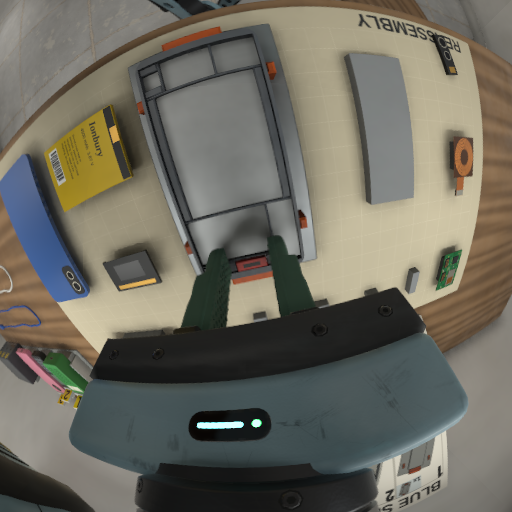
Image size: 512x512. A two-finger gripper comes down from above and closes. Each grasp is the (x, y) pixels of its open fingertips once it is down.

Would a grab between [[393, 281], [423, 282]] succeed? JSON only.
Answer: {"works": true}

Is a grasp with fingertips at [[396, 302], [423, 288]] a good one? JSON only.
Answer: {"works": false, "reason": "misses"}

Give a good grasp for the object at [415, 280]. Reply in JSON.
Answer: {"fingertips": [[399, 282], [420, 275]]}

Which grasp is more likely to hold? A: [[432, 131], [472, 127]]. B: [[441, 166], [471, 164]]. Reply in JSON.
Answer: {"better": "B", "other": "slips"}

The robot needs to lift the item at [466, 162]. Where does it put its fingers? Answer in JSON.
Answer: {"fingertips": [[433, 177], [476, 138]]}

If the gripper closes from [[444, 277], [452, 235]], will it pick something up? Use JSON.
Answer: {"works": false, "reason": "finger_hits_object"}

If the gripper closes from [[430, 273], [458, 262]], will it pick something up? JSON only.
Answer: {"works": true}

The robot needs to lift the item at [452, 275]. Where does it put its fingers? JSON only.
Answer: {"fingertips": [[423, 281], [463, 256]]}

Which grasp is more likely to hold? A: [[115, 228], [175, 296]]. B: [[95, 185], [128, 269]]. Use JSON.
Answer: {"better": "A", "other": "finger_hits_object"}

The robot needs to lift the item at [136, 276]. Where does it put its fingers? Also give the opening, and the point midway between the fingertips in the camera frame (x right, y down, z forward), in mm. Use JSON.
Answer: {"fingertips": [[120, 241], [147, 290]], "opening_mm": 56, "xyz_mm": [-113, 10, 183]}

